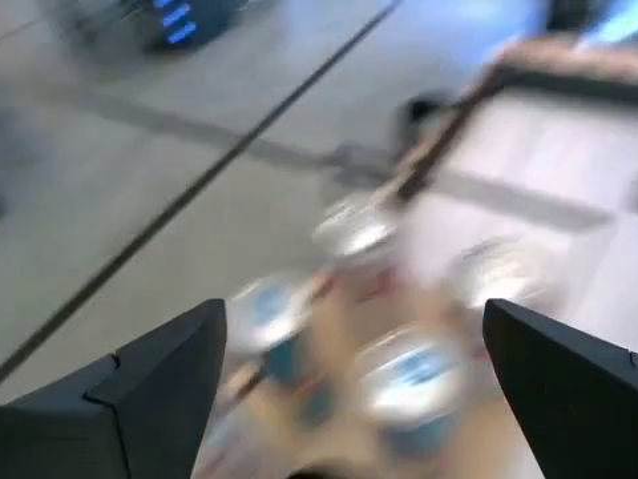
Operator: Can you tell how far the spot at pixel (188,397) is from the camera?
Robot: 82mm.
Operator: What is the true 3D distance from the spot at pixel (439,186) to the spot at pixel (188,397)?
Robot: 504mm.
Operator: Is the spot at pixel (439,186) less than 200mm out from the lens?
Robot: No.
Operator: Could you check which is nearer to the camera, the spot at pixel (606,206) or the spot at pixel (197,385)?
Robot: The spot at pixel (197,385).
